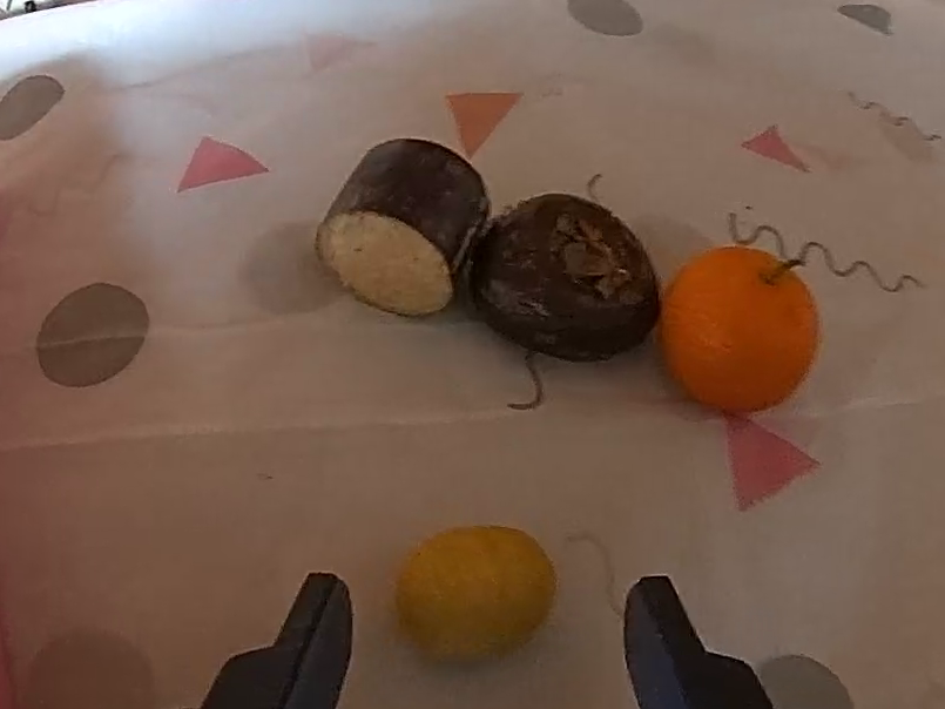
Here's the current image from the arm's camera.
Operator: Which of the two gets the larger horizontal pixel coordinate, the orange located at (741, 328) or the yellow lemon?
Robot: The orange
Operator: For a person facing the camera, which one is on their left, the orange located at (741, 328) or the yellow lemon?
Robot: The orange
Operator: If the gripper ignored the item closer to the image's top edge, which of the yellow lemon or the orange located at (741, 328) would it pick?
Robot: The yellow lemon
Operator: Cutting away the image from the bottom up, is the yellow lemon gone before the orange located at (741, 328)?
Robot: Yes
